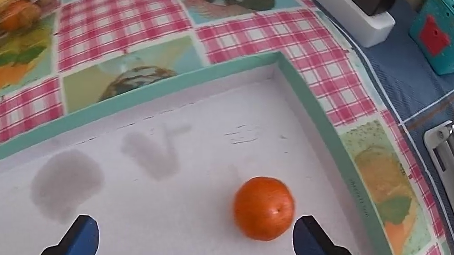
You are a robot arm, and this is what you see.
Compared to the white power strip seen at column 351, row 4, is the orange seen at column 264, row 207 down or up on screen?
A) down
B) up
A
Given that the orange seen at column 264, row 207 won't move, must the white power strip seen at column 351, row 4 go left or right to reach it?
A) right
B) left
B
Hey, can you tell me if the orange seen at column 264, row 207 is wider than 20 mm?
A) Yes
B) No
A
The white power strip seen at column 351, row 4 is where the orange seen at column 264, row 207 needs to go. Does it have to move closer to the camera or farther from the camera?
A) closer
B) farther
B
